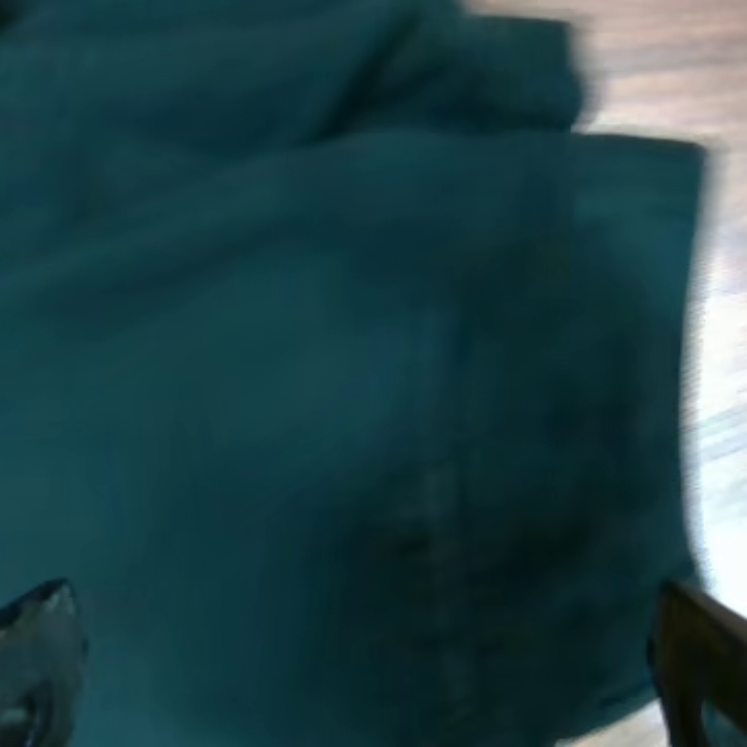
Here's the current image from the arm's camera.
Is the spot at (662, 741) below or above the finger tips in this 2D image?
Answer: below
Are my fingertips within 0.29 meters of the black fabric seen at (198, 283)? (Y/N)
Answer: Y
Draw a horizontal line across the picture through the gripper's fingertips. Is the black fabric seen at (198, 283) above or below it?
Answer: above
